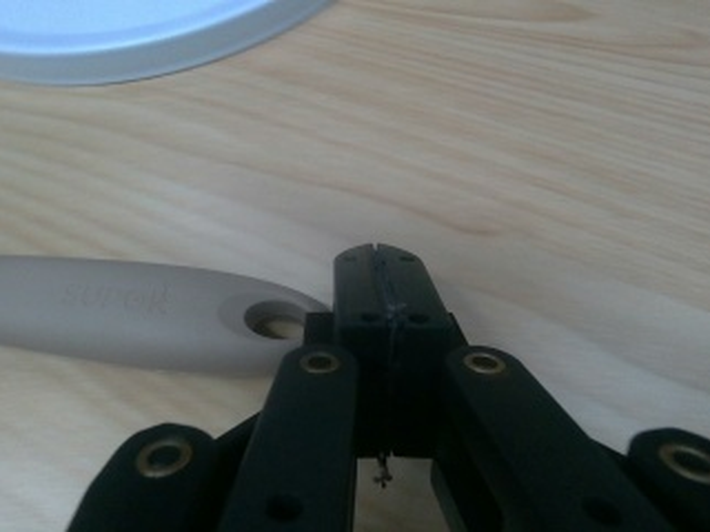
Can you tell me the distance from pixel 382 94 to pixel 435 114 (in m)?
0.018

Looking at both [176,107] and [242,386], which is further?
[176,107]

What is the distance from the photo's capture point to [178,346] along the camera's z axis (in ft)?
0.327

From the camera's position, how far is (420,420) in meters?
0.079

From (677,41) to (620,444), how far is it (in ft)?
0.423

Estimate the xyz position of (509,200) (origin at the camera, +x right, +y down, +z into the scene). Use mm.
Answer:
(40, -17, 129)

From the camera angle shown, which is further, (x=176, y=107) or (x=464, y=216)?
(x=176, y=107)

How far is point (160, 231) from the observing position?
127mm

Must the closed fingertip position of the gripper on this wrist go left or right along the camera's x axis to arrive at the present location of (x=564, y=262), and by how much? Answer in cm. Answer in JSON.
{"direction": "right", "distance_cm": 4.9}

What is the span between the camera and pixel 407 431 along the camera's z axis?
0.259 feet

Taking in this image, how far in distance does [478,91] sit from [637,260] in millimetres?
66

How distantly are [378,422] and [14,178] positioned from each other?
0.131 m

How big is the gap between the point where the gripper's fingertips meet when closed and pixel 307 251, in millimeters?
20

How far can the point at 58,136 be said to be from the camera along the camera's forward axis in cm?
14.4

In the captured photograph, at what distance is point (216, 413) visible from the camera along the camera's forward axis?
3.86 inches

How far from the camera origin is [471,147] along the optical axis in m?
0.138

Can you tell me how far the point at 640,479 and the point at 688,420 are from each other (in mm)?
57

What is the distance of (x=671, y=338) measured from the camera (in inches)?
4.39

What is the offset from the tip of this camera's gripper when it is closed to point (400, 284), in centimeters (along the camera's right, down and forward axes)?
(0.6, -0.3, -2.6)

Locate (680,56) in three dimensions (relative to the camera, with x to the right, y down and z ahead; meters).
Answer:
(0.099, -0.064, 0.153)

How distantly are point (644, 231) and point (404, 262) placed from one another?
70 millimetres

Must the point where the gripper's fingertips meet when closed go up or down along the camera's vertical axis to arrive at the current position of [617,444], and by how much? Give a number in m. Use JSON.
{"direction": "down", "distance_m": 0.030}

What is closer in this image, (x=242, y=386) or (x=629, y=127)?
(x=242, y=386)

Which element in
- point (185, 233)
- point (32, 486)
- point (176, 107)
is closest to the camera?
point (32, 486)

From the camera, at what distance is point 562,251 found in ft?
0.401

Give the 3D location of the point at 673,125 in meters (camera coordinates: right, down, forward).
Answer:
(0.089, -0.040, 0.140)

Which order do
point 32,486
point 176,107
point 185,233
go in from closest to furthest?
point 32,486 < point 185,233 < point 176,107
